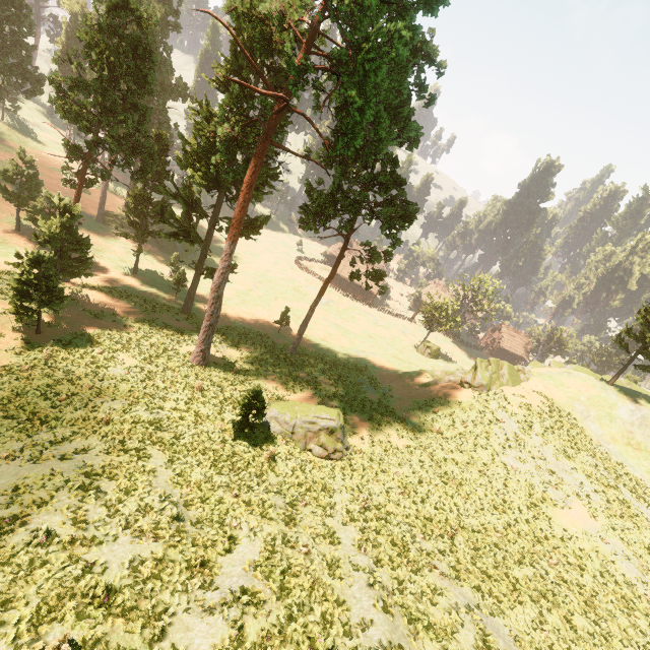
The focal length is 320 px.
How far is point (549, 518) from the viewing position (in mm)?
20375

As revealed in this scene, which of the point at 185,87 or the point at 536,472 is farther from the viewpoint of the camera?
the point at 185,87

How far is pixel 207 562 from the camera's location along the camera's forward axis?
11023 mm

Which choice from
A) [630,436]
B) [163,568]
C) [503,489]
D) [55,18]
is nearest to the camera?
[163,568]

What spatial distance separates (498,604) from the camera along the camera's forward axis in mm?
14438

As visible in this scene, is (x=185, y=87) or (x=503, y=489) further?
(x=185, y=87)

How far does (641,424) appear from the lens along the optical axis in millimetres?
31484

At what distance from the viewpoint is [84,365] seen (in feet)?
70.1

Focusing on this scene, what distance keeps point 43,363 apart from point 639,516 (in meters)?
39.7

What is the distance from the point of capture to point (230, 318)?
40.8 m

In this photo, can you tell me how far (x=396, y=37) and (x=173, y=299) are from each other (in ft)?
108

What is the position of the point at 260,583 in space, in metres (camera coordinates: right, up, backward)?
(-2.10, -8.42, -10.59)

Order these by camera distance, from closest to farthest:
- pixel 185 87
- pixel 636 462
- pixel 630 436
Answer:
pixel 636 462 → pixel 630 436 → pixel 185 87

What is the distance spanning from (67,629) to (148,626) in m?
1.81

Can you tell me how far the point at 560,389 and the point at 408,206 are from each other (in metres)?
24.9

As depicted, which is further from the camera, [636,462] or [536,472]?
[636,462]

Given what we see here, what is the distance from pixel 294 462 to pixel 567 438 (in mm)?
22753

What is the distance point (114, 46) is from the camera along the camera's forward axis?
23.7 metres

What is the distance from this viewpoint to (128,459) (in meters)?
14.5

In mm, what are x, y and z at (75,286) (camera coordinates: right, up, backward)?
(-23651, 3613, -30828)

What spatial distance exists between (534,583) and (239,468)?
16.0 meters

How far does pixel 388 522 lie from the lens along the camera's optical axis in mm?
16938

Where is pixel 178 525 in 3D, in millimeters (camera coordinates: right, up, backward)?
(-5302, -7247, -11742)
